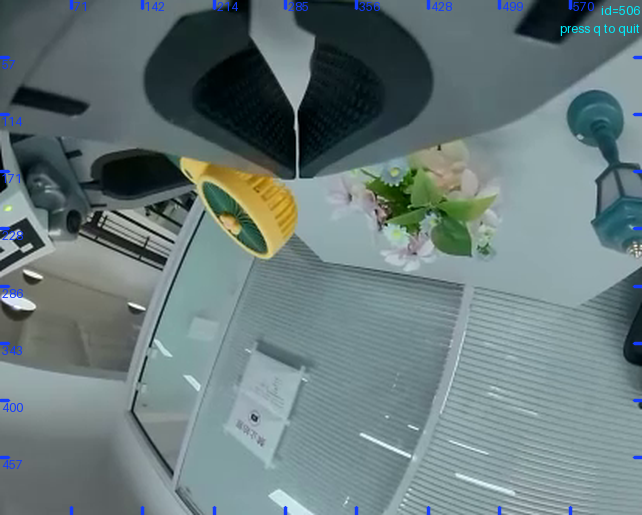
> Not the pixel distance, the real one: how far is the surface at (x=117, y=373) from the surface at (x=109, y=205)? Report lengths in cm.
distance from the surface at (x=117, y=373) to the surface at (x=109, y=205) is roughly 246.5 cm
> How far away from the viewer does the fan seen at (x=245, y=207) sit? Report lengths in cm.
The fan seen at (x=245, y=207) sits 12.9 cm from the camera.
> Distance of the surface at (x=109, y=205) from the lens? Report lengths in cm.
The distance from the camera to the surface at (x=109, y=205) is 15.6 cm.
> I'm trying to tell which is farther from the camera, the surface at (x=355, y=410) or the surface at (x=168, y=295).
Between the surface at (x=355, y=410) and the surface at (x=168, y=295), the object deeper in the scene is the surface at (x=168, y=295).
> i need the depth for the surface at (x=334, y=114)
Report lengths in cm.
The distance from the camera to the surface at (x=334, y=114) is 8.0 cm.
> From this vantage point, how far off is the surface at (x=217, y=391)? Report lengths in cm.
The camera sees the surface at (x=217, y=391) at a depth of 106.4 cm.
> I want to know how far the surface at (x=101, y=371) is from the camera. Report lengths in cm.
The surface at (x=101, y=371) appears at a camera distance of 142.9 cm.
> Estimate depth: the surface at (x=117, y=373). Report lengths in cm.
The distance between the camera and the surface at (x=117, y=373) comes out to 154.8 cm.
